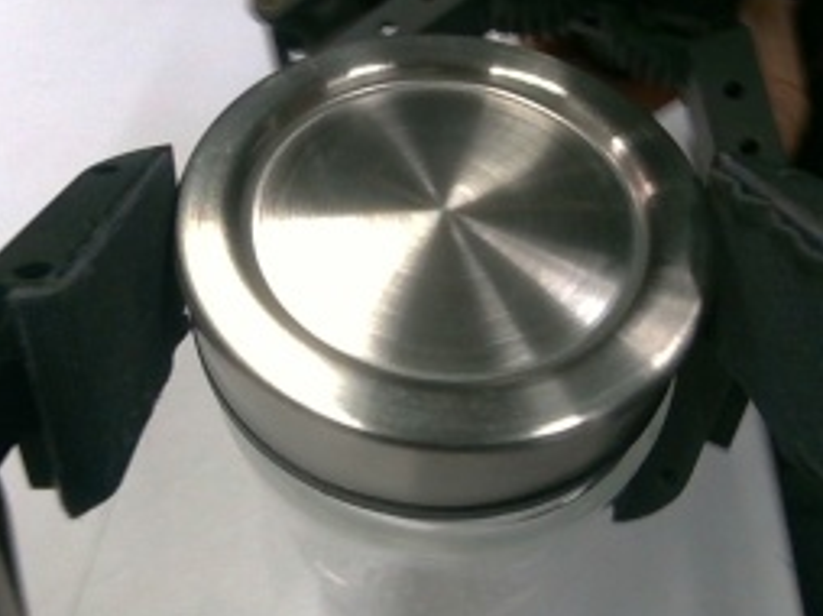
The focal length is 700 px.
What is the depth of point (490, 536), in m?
0.09
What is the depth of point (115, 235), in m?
0.08
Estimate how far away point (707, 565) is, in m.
0.20
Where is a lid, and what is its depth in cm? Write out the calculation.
Location: (439, 228)
Edge pixels: (183, 275), (698, 275)
Size in pixels = 698 - 183 = 515 px
True size ≈ 6.5 cm
Distance from the camera = focal length · true size / size in pixels = 700 · 6.5 / 515 = 8.8 cm
